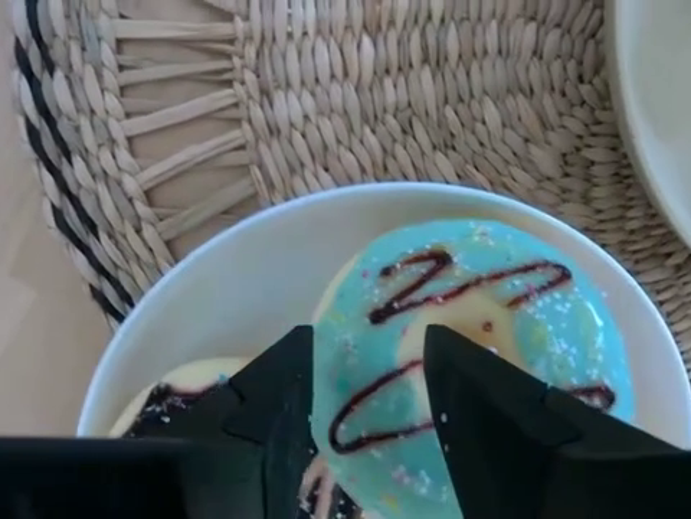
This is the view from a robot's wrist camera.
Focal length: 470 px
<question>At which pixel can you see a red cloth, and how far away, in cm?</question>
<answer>can't see any red cloth</answer>
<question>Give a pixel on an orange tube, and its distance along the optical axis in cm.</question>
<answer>orange tube not visible</answer>
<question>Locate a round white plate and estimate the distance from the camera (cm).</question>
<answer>236,281, 14 centimeters</answer>
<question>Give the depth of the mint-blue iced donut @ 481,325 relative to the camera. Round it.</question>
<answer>12 centimeters</answer>
